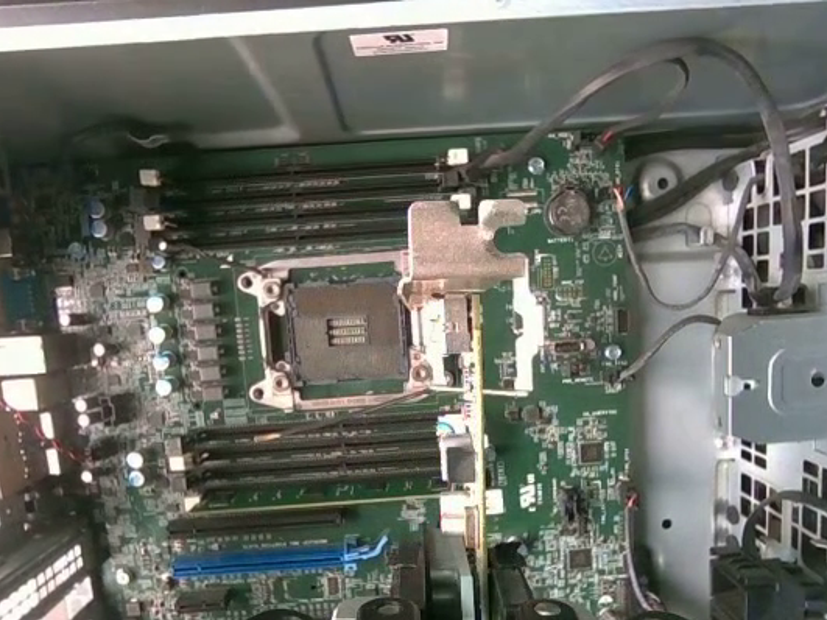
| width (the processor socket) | 58 mm |
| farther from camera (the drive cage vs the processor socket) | The processor socket |
